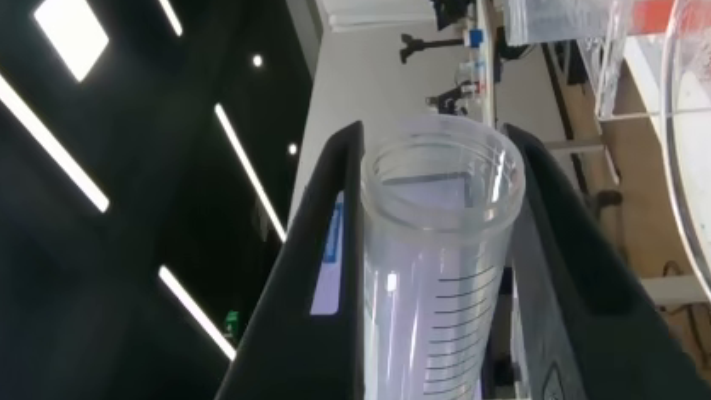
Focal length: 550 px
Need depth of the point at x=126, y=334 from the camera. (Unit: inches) approximately 183.1 inches
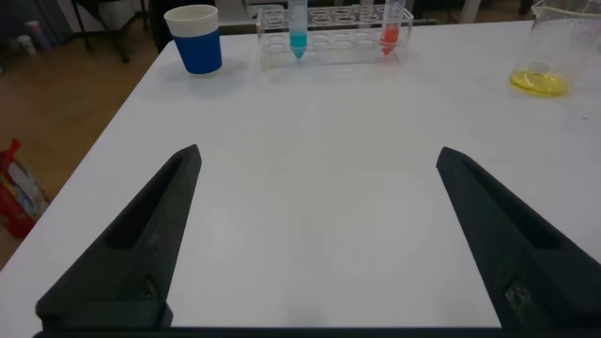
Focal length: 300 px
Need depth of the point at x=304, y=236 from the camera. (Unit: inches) approximately 10.5 inches
